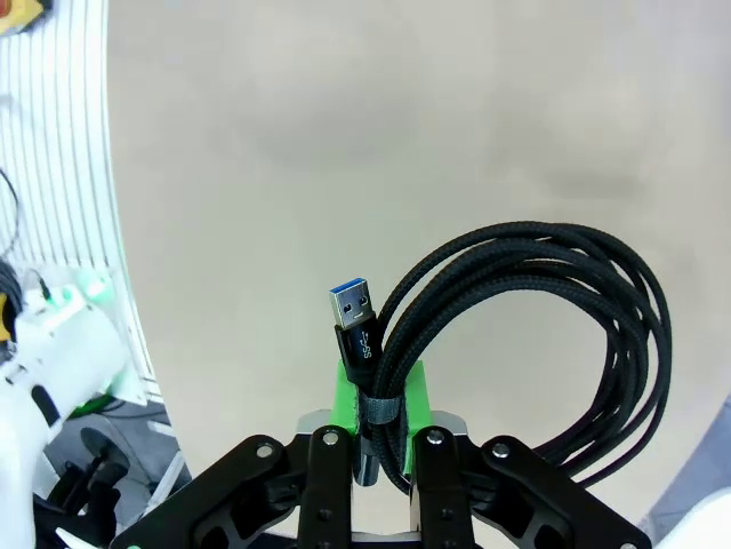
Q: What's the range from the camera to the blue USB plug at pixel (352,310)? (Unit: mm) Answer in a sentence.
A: In camera coordinates, the blue USB plug at pixel (352,310) has a depth of 124 mm.
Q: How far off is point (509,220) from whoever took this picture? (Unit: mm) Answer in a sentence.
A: The camera's distance to point (509,220) comes out to 263 mm.
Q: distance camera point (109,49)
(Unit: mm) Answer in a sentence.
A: Point (109,49) has a depth from the camera of 235 mm.
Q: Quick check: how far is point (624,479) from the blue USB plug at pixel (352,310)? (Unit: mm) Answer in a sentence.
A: The 3D distance between point (624,479) and the blue USB plug at pixel (352,310) comes to 440 mm.
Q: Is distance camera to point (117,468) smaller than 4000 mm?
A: yes
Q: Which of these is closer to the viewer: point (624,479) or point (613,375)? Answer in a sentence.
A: Looking at point (624,479) and point (613,375), what sits nearer the lens is point (613,375).
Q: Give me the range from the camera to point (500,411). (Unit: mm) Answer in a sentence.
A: In camera coordinates, point (500,411) has a depth of 337 mm.
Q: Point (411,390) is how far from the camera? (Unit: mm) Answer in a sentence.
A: Point (411,390) lies at roughly 127 mm from the camera.
